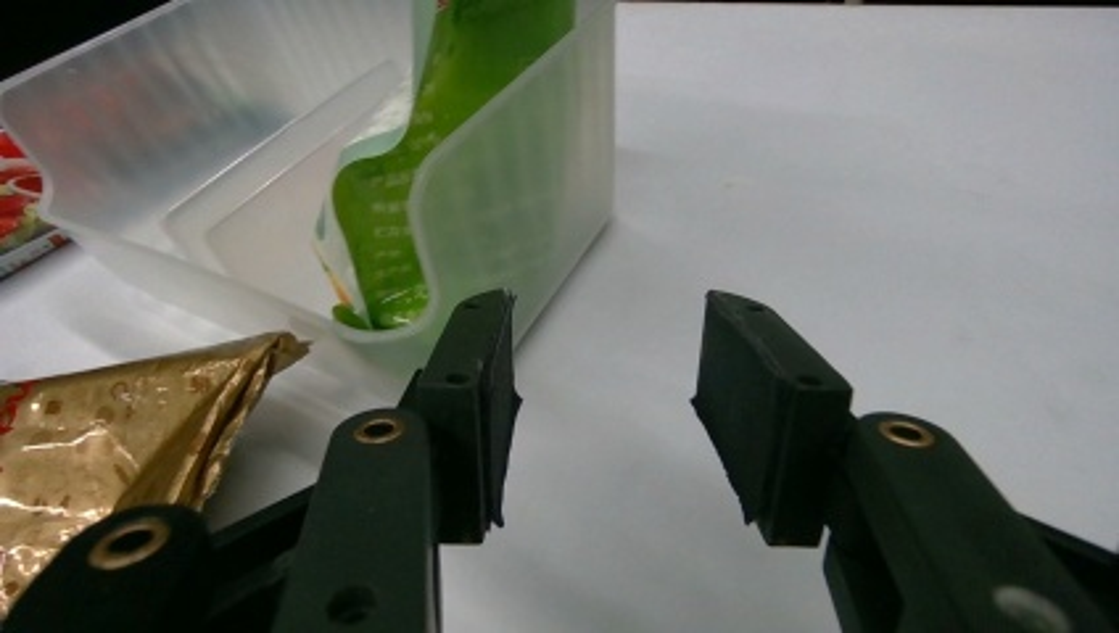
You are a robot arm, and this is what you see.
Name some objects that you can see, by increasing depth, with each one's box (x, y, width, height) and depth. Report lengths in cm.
- green snack bag: [317, 0, 258, 330]; 14.0 cm
- gold foil snack bag: [0, 332, 306, 285]; 16.6 cm
- translucent plastic bin: [0, 0, 615, 372]; 29.8 cm

